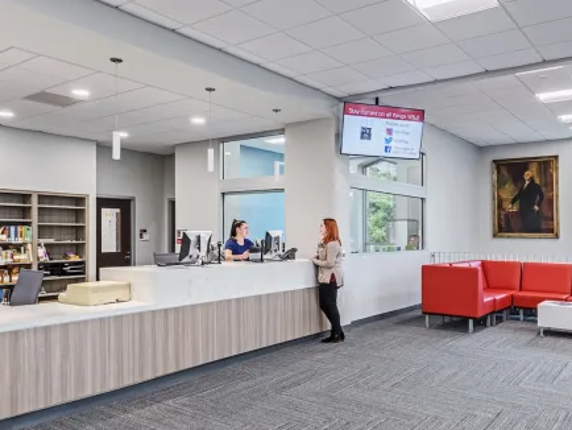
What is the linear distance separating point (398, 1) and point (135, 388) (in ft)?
13.1

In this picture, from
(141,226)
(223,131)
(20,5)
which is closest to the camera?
(20,5)

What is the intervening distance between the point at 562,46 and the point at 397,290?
480cm

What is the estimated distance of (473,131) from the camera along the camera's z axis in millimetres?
10987

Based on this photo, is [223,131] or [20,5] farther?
[223,131]

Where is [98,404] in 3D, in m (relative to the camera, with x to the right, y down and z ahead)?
(-1.56, 1.56, 4.60)

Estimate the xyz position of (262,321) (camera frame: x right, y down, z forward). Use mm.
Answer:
(-274, 1210, 6465)

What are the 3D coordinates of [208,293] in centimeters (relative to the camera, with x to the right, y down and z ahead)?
(-79, 79, 569)

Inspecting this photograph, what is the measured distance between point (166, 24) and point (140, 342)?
112 inches

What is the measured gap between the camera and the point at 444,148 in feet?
36.7

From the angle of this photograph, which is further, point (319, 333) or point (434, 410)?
point (319, 333)

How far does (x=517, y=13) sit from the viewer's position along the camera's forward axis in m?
5.10

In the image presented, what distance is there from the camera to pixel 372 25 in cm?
523

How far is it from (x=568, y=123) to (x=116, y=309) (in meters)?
8.74

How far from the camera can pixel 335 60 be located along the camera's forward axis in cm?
623

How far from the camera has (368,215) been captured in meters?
8.97

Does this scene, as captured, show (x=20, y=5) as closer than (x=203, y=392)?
Yes

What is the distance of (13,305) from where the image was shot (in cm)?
462

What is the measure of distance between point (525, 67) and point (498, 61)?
0.43 metres

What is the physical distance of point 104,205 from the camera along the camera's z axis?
10801mm

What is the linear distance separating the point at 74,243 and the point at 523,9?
7.78 m

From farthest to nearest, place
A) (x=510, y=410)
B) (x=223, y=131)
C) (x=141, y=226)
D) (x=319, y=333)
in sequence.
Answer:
(x=141, y=226)
(x=223, y=131)
(x=319, y=333)
(x=510, y=410)

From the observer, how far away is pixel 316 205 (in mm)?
8027
